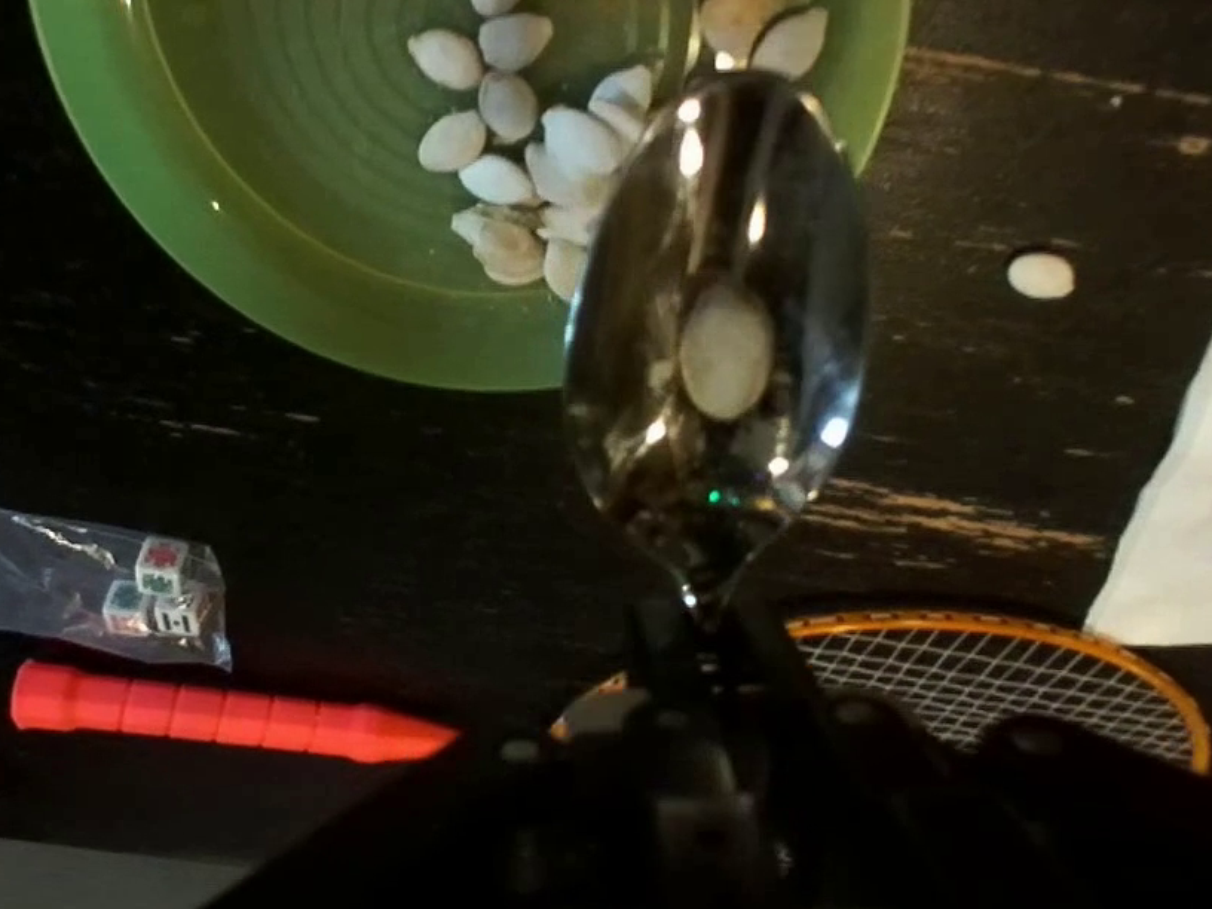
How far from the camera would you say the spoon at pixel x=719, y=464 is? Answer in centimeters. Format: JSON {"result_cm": 15.0}
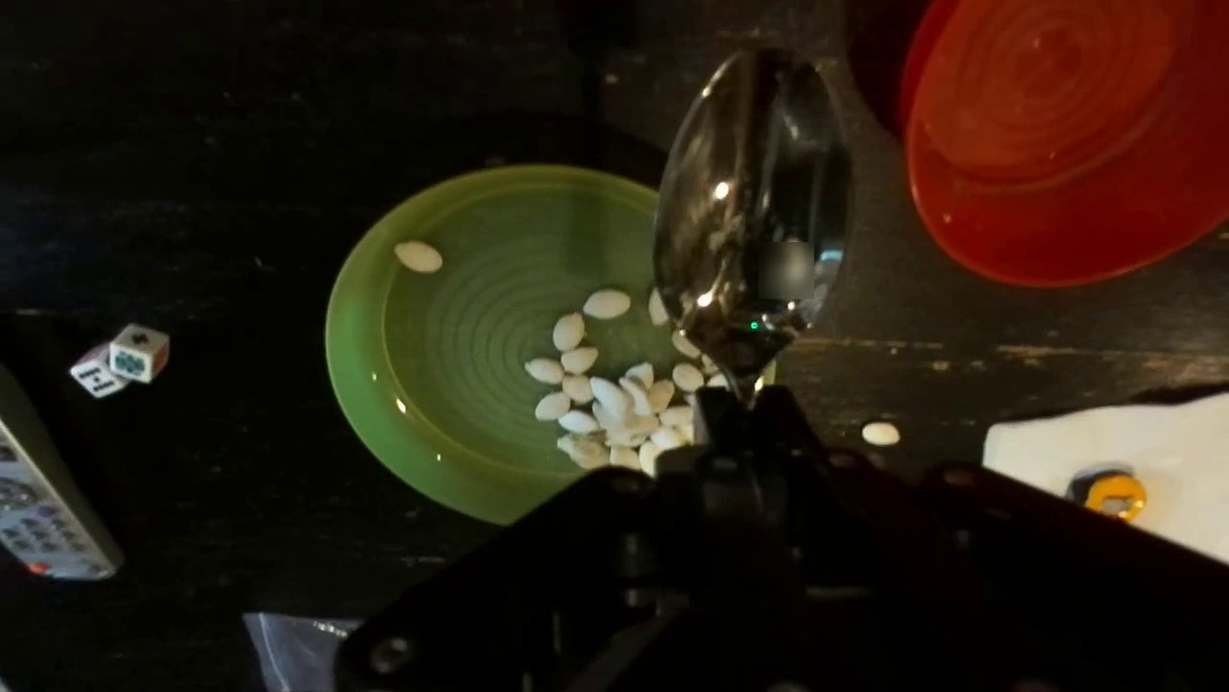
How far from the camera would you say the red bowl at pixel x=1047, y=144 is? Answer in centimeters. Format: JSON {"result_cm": 25.3}
